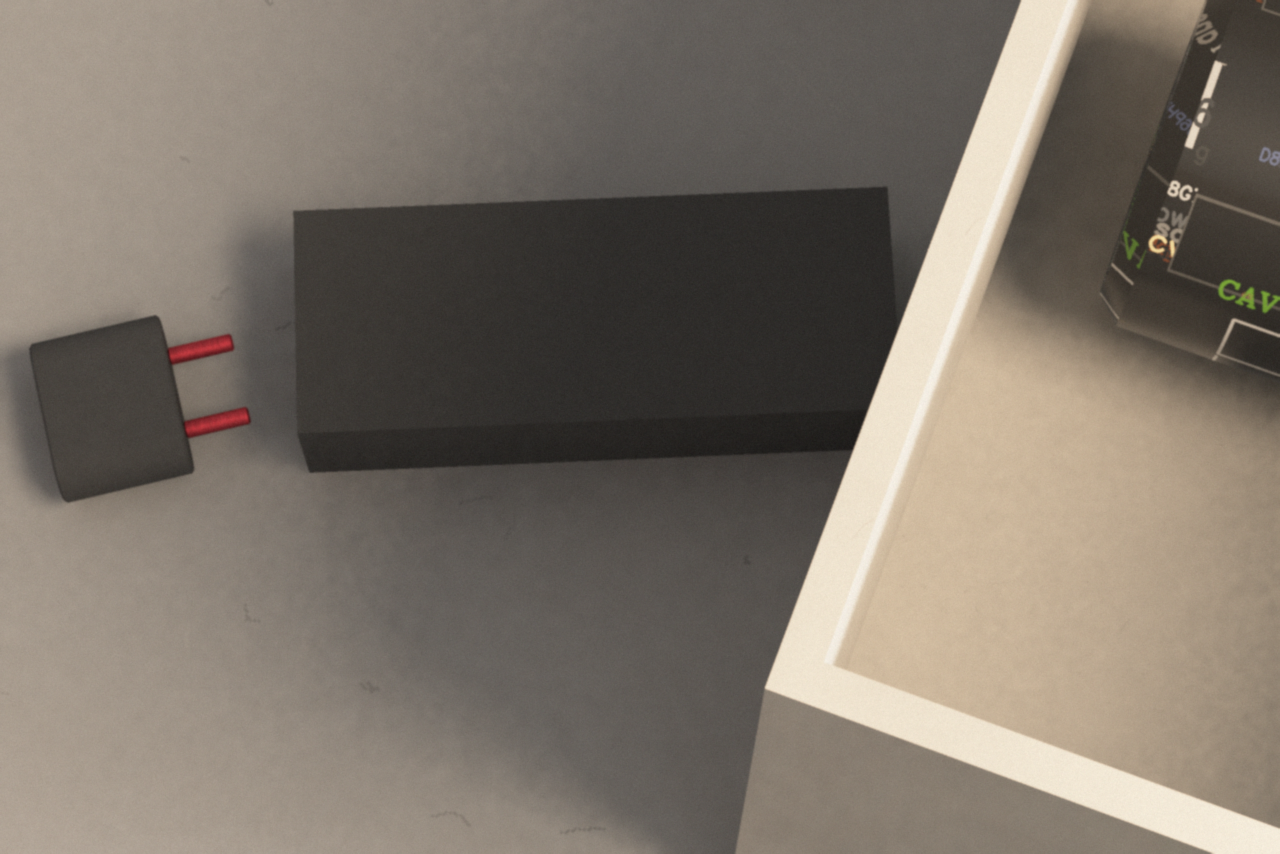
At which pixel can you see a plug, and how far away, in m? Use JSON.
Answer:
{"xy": [120, 406], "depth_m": 0.828}

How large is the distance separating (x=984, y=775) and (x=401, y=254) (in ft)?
0.879

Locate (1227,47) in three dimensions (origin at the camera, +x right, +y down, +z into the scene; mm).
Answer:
(131, -85, 777)

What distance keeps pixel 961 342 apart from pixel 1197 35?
0.285ft

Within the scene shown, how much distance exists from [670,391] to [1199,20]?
0.148m

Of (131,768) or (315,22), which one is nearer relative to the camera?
(131,768)

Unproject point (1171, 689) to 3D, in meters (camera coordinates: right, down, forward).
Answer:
(0.126, 0.062, 0.825)

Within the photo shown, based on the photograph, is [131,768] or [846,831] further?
[131,768]

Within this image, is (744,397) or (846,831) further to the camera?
(744,397)

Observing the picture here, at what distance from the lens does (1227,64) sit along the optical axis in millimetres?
775

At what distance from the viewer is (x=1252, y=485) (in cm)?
83.9

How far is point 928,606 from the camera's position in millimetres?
830

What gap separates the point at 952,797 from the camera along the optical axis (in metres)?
0.629

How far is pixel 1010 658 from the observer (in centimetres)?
82.7

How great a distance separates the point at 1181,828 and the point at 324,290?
297mm

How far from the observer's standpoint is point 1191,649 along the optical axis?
828mm

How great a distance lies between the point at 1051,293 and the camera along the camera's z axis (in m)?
0.853

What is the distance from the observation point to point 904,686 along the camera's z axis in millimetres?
825
